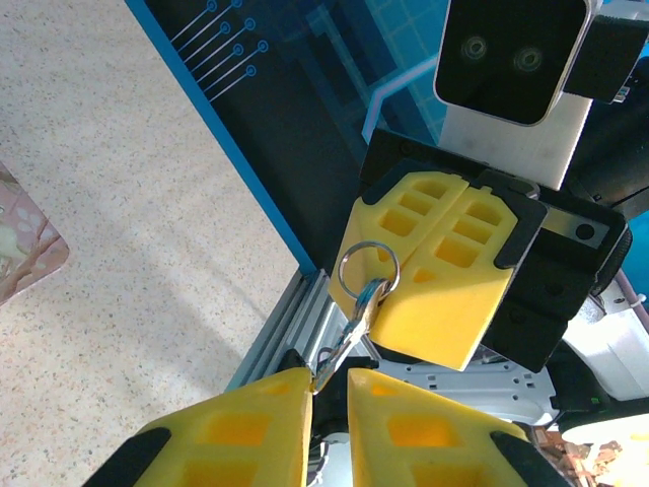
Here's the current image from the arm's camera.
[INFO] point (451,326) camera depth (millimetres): 105
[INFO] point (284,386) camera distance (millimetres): 79
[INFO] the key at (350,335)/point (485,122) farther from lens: point (485,122)
